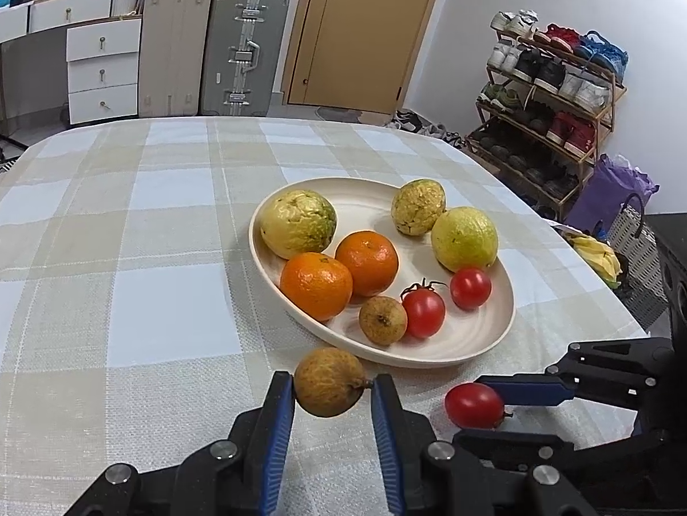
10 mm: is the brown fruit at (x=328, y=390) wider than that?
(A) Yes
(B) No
A
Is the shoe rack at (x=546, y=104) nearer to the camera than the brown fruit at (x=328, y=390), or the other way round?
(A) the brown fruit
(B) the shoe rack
A
